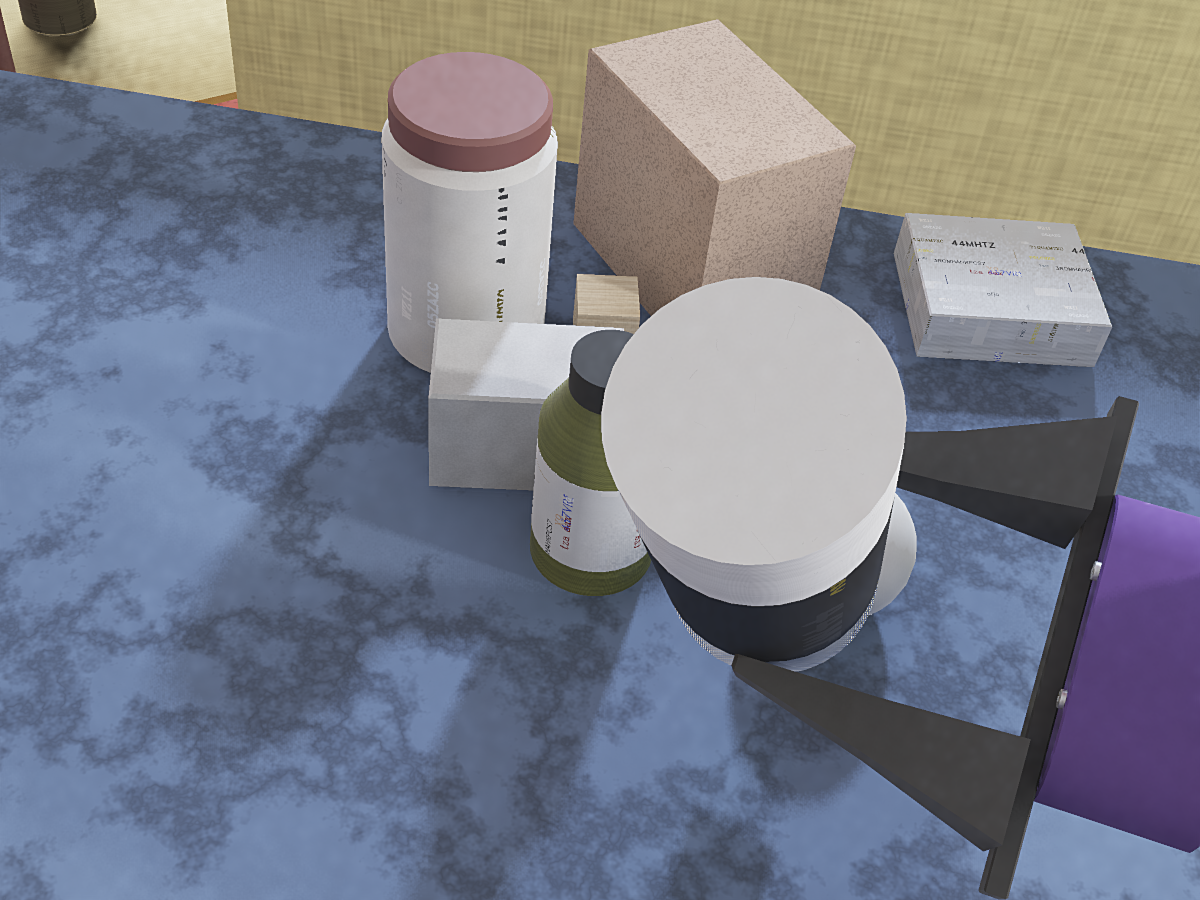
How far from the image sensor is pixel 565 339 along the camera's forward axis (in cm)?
57.4

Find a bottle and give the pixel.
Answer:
(759, 464)

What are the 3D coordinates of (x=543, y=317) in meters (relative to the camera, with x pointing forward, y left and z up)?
(0.631, 0.025, 0.058)

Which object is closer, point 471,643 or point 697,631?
point 697,631

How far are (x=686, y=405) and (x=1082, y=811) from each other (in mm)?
158

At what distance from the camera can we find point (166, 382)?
613 millimetres

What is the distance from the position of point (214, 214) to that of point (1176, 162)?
29.25 inches

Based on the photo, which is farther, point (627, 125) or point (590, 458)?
point (627, 125)

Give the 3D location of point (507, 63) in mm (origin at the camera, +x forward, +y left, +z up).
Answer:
(574, 37, 154)

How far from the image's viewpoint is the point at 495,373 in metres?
0.557

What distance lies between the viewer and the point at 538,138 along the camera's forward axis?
55.2 cm

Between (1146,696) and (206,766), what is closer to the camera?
(1146,696)

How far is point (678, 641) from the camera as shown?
1.778 feet

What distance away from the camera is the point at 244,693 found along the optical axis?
1.676 feet

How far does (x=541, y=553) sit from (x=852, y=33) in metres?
0.644

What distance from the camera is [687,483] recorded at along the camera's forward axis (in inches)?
11.14

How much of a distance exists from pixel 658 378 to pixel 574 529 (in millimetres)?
241

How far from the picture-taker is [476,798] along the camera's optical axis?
0.490 metres
